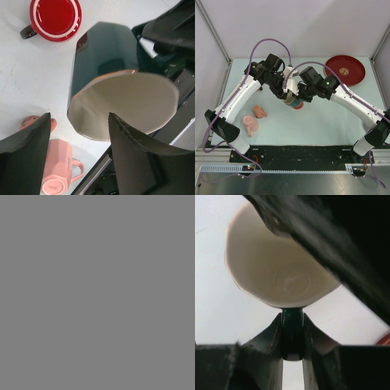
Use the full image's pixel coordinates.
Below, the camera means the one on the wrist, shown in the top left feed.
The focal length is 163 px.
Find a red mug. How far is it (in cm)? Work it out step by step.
Pixel: (55, 16)
Opposite edges: (30, 18), (81, 18)
Apparent size = 81 - 30 = 51 px
Real size ≈ 8.0 cm
Depth = focal length · real size / apparent size = 163 · 8.0 / 51 = 25.6 cm
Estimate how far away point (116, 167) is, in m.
0.12
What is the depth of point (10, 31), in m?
0.33
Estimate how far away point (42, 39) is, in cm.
34.0
